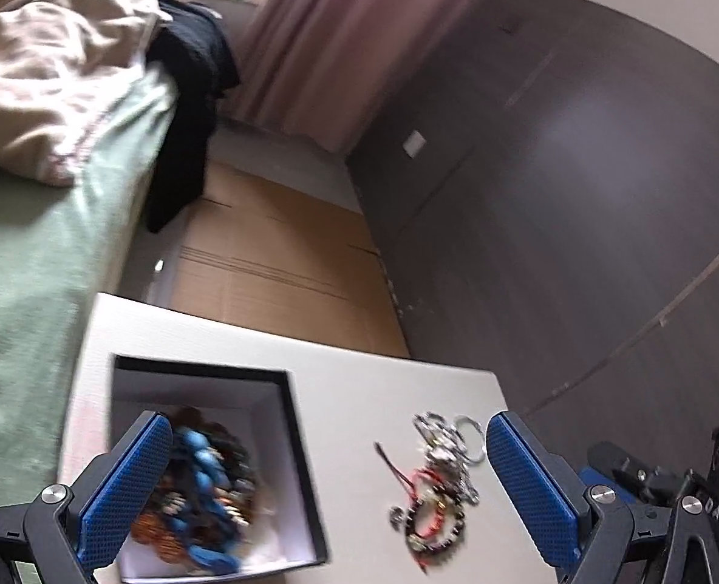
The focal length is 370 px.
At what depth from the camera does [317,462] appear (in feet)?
0.813

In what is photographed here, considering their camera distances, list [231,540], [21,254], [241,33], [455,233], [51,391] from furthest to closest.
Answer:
1. [241,33]
2. [455,233]
3. [21,254]
4. [51,391]
5. [231,540]

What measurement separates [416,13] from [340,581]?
1.636 metres

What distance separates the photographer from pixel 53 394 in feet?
0.559

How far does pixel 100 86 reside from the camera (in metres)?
0.338

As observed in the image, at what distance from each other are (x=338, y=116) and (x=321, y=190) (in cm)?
36.7

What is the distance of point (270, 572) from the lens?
0.431ft

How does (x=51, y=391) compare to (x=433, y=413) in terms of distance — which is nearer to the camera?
(x=51, y=391)

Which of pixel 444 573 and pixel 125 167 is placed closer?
pixel 444 573

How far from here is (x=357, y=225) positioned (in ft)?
4.665

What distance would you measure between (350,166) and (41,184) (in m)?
1.559

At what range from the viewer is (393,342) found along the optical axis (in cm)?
109.2

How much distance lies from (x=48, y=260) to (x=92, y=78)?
12.70 inches

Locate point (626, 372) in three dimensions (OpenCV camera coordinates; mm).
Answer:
(514, 146, 569)

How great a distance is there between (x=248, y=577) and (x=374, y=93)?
1638mm

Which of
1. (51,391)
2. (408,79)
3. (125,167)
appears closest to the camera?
(51,391)

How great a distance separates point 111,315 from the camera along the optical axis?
0.220m

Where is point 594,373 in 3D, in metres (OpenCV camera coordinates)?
(0.472, 0.155, 0.628)

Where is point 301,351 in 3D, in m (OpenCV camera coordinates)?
(-0.048, 0.050, 0.305)

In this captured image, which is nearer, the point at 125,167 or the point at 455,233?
the point at 125,167

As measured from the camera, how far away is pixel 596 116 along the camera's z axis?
70.8 cm

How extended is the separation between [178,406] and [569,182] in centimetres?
89.3

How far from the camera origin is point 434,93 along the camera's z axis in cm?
127.3
